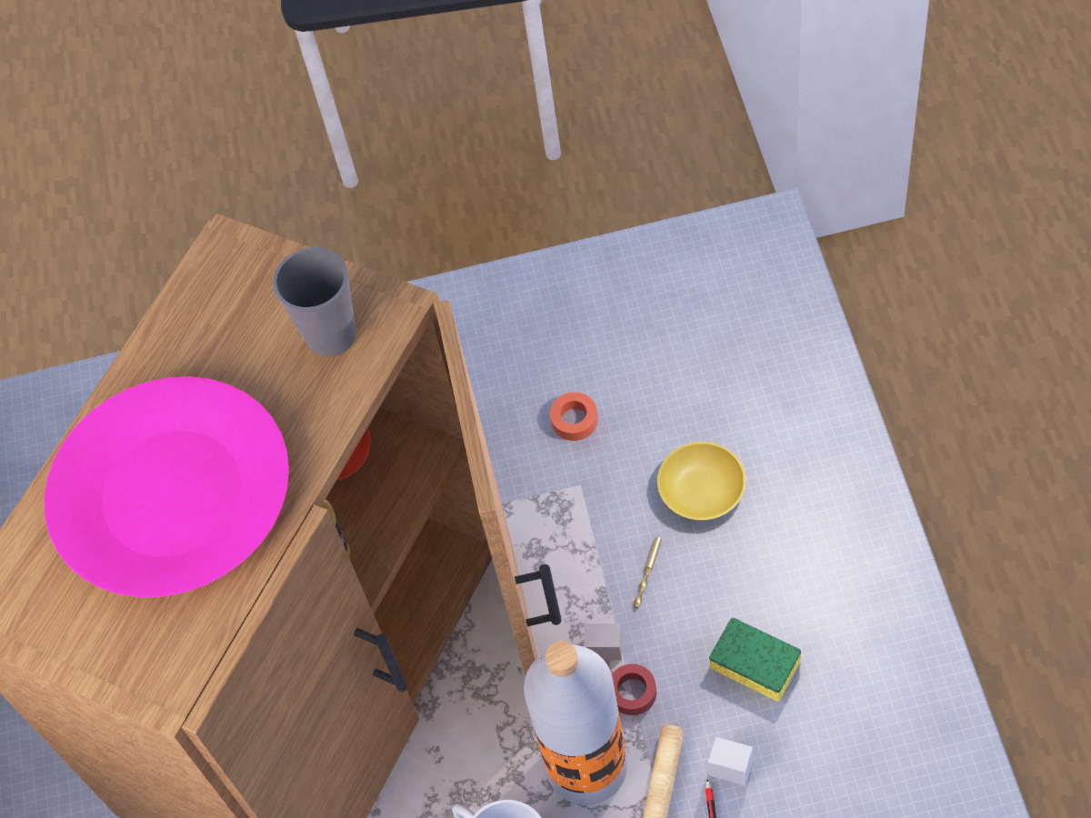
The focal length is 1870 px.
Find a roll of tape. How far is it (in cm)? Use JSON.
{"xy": [644, 700], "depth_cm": 204.7}
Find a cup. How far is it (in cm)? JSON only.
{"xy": [315, 287], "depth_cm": 169.8}
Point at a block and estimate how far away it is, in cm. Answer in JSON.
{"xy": [730, 761], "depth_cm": 197.8}
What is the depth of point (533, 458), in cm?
223.3
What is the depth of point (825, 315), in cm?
229.3
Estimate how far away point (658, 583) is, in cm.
213.6
